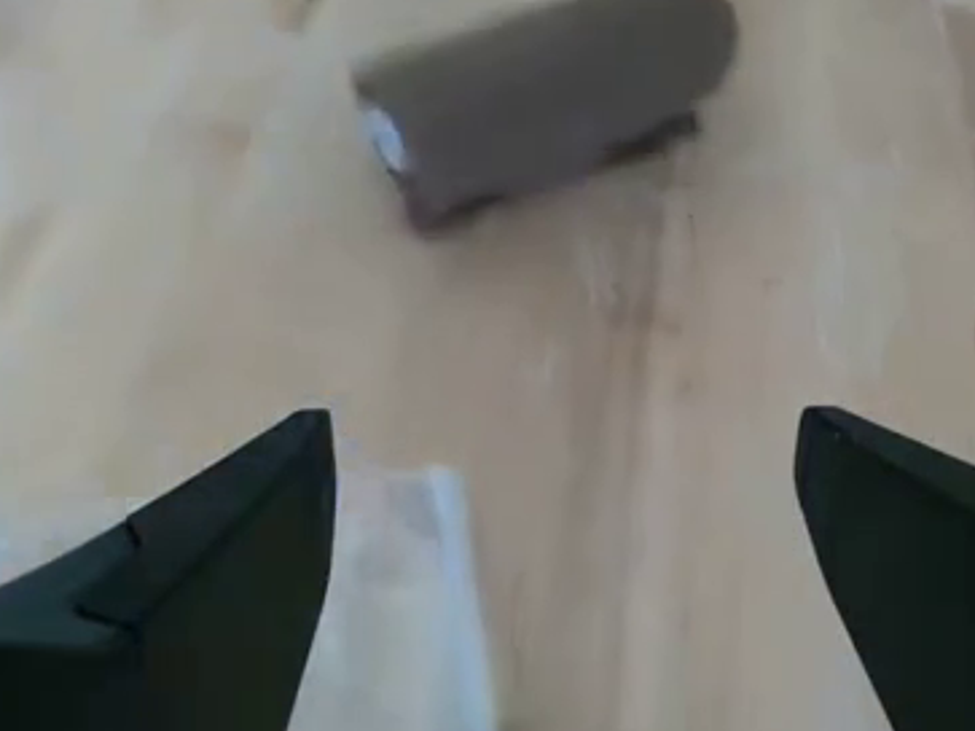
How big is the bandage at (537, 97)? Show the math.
True size ≈ 10.9 cm
Edges: (380, 152), (735, 29)
Size in the image = √((735 − 380)² + (152 − 29)²) = 376 px
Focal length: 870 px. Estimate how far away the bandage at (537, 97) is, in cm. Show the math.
Distance from the camera = focal length × true size / size in the image = 870 × 10.9 / 376 = 25.2 cm
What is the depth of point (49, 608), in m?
0.059
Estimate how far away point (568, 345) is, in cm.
22.2
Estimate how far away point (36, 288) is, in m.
0.225
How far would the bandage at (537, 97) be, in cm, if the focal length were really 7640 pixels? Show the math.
Distance from the camera = focal length × true size / size in the image = 7640 × 10.9 / 376 = 221.5 cm
